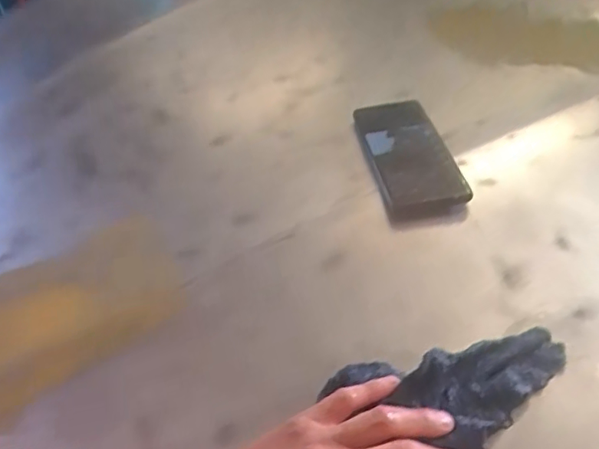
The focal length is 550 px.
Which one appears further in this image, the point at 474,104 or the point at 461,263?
the point at 474,104

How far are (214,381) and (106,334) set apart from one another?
0.366 feet

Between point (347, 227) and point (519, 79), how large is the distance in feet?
1.071

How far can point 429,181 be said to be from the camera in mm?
517

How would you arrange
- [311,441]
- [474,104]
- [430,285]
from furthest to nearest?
[474,104], [430,285], [311,441]

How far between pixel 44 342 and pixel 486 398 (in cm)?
36.0

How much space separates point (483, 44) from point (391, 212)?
0.340 metres

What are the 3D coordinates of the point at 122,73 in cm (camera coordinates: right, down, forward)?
(-25.4, -21.6, 78.5)

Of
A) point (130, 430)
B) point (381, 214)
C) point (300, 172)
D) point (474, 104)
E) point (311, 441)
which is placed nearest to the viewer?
point (311, 441)

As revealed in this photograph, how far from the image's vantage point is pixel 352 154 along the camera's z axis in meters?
0.583

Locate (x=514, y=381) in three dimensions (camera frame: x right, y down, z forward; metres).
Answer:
(0.151, 0.111, 0.385)

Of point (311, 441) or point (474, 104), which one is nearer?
point (311, 441)

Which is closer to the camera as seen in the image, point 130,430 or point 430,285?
point 130,430

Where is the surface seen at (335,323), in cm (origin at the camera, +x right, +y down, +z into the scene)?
(2.9, 8.0, 44.1)

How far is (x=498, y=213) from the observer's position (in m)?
0.508

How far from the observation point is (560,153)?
56.5cm

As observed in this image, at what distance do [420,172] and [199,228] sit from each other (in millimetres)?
219

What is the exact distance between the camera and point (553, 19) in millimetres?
801

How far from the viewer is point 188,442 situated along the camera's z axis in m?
0.403

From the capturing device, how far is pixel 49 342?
46.8 centimetres

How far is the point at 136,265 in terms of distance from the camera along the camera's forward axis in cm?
50.3

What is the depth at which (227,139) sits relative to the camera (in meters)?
0.622

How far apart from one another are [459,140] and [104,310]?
1.297ft
